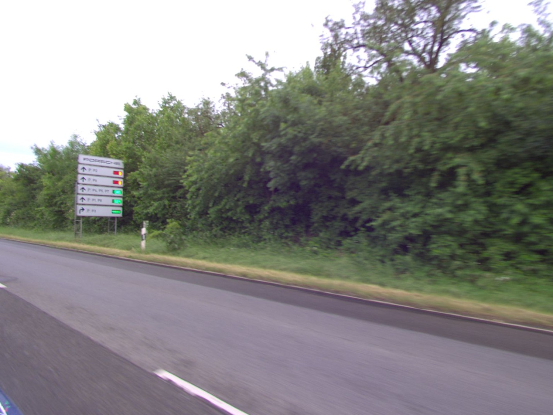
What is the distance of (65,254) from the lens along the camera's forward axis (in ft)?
51.2

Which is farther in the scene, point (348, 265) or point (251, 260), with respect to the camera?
point (251, 260)

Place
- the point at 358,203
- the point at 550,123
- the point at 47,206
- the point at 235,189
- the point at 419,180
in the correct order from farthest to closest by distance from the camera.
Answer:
the point at 47,206, the point at 235,189, the point at 358,203, the point at 419,180, the point at 550,123

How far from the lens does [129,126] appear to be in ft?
78.0

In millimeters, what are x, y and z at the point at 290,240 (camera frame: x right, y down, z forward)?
(547, 1296, 14797)

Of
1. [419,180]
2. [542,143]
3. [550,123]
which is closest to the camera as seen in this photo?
[550,123]

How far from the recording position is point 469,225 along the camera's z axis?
30.4ft

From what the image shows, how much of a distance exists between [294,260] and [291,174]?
3.19 m

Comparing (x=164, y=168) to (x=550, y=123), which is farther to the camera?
(x=164, y=168)

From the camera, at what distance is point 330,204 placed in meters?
13.8

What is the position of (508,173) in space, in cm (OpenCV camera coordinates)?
(573, -81, 899)

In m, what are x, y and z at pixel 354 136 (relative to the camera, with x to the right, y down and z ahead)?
(2.75, -2.41, 12.87)

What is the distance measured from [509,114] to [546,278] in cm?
404

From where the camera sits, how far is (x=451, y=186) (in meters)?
9.94

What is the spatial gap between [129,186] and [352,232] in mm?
15040

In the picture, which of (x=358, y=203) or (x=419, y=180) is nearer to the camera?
(x=419, y=180)

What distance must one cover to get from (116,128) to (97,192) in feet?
14.3

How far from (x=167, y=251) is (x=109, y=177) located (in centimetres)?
881

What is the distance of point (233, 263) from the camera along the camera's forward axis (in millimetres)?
11897

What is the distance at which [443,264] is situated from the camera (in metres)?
9.42

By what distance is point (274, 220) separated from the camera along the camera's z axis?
15.4 metres

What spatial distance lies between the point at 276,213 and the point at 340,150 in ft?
14.7

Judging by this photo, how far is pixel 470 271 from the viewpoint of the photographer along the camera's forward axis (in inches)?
333
